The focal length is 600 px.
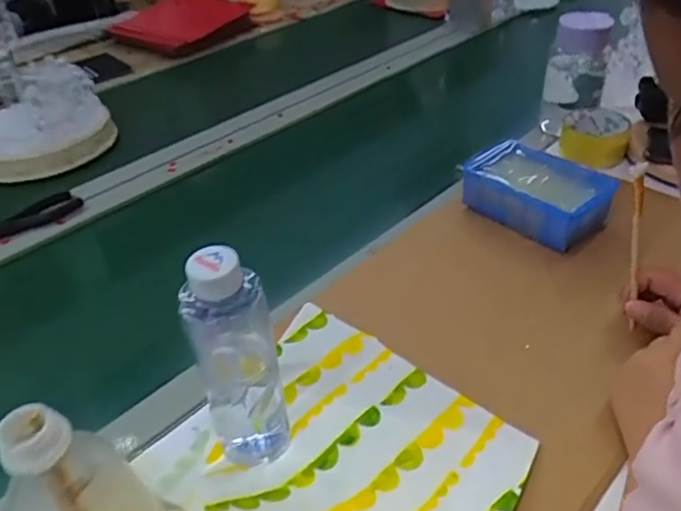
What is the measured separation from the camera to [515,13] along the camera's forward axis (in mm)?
1275

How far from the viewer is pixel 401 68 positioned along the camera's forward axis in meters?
1.085

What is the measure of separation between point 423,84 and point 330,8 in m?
0.377

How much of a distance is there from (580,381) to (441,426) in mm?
135

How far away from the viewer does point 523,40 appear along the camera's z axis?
4.267ft

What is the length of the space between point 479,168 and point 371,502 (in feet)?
1.295

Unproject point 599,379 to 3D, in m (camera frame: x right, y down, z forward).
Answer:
(0.219, 0.105, 0.504)

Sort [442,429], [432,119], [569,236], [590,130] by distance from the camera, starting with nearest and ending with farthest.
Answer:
1. [442,429]
2. [569,236]
3. [590,130]
4. [432,119]

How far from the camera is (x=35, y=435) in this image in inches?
10.94

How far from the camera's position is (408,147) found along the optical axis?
1143mm

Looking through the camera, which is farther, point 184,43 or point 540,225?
point 184,43

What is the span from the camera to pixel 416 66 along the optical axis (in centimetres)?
110.8

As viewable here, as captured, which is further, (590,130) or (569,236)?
(590,130)

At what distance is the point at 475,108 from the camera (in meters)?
1.267

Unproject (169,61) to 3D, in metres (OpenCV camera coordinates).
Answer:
(-0.330, -0.374, 1.149)

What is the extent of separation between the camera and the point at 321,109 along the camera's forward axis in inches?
37.19

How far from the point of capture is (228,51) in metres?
1.223

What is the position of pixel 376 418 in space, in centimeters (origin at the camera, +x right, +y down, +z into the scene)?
(2.9, 12.9, 47.1)

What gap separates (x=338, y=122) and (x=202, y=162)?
0.812 feet

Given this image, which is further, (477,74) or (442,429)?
(477,74)

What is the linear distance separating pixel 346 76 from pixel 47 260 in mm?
584

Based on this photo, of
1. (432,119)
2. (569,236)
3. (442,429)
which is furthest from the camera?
(432,119)

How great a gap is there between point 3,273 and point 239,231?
32.2 centimetres
